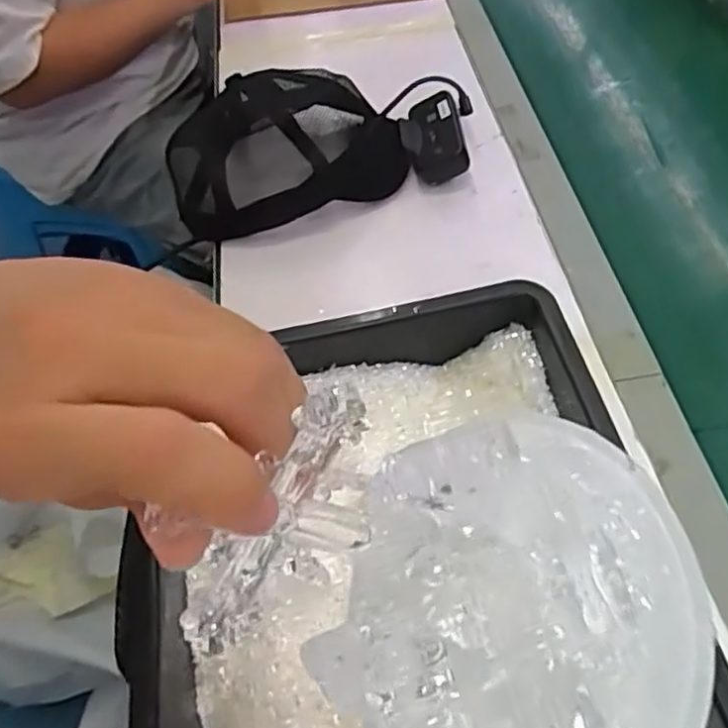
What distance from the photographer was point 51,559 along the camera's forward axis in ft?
3.233

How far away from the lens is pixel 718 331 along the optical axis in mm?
525

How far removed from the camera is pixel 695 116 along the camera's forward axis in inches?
26.92

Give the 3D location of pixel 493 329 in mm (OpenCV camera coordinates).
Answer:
(91, -26, 462)

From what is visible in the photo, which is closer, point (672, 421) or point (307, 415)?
point (307, 415)

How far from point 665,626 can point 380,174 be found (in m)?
0.493

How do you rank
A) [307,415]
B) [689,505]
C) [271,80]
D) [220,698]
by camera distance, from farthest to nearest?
[271,80] > [689,505] > [220,698] > [307,415]

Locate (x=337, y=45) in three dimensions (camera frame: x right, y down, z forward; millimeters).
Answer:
(-33, -399, 793)

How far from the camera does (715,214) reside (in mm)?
594

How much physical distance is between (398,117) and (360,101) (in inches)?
2.05

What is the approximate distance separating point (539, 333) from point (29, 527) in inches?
34.88

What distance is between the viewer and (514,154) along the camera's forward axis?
667 mm

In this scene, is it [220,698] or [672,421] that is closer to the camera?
[220,698]

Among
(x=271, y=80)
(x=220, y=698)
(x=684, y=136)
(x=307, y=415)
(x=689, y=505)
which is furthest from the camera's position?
(x=684, y=136)

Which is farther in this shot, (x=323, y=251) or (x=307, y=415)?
(x=323, y=251)

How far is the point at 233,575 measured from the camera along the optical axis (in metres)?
0.202

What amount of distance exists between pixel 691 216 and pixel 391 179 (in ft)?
0.917

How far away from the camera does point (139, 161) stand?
0.940 metres

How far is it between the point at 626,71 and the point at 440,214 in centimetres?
31.3

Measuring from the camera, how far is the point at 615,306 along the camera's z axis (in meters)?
0.547

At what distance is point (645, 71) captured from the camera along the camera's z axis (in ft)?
2.370

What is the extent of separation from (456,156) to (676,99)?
0.949 ft

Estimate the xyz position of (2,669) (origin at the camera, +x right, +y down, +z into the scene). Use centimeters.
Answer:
(-47.0, 39.2, 93.4)
